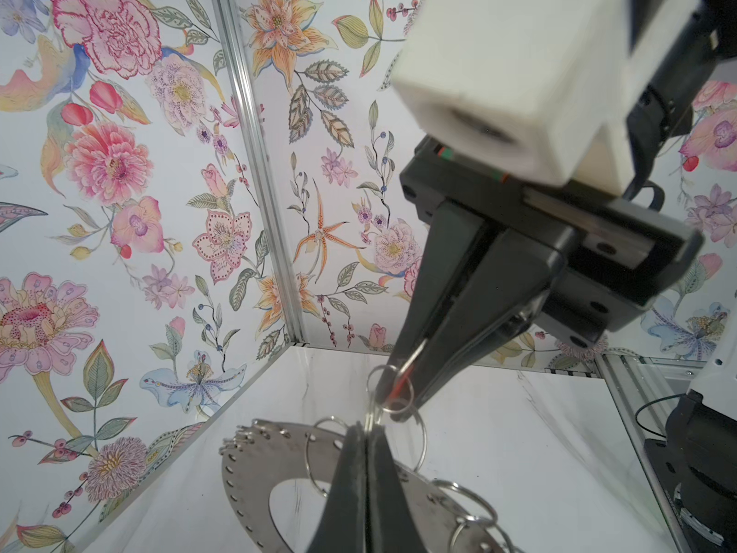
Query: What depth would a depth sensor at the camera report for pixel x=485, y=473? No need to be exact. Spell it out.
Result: forty-five centimetres
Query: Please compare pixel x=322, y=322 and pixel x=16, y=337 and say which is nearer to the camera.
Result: pixel x=16, y=337
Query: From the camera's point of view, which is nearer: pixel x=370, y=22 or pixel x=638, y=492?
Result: pixel x=638, y=492
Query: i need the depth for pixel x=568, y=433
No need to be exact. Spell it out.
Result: forty-nine centimetres
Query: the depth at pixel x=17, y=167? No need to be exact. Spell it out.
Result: forty-one centimetres
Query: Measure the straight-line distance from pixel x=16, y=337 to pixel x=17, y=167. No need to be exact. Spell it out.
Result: twenty-two centimetres
